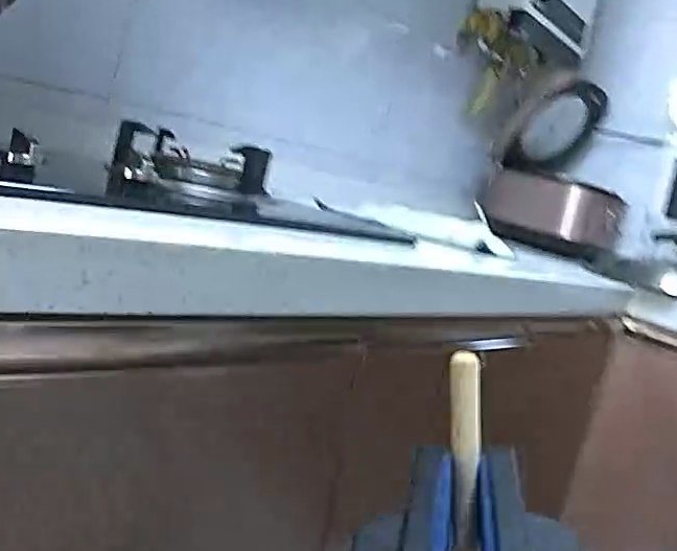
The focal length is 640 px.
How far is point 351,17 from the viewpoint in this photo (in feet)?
3.724

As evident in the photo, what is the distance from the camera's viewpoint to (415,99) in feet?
4.330

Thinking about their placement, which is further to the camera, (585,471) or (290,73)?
(290,73)

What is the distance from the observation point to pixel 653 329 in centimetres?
91.3

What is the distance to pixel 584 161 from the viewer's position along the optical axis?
5.107ft

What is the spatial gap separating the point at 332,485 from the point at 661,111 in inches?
52.93

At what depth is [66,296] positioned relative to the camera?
1.048ft

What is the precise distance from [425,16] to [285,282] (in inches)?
40.15

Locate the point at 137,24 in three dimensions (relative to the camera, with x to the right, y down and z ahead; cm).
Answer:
(-30.7, -36.1, 86.0)

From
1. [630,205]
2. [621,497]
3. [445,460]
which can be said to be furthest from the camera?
[630,205]

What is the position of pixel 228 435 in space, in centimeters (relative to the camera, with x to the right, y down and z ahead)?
(-8.0, 11.0, 43.8)

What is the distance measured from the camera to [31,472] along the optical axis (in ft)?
1.088

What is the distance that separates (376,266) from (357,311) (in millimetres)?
37

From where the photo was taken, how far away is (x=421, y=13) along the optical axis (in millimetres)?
1253

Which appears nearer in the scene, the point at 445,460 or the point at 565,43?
the point at 445,460

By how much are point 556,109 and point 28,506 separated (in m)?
1.376

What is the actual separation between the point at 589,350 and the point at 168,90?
747 mm

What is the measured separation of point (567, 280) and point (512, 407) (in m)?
0.173

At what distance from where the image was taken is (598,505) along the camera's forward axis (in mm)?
955

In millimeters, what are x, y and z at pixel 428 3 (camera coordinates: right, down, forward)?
(171, -574, 1260)

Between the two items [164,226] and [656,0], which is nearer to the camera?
[164,226]

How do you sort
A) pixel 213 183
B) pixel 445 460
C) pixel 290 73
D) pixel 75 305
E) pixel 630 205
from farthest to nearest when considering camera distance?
pixel 630 205 → pixel 290 73 → pixel 213 183 → pixel 75 305 → pixel 445 460

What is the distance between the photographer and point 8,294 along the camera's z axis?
0.295 metres
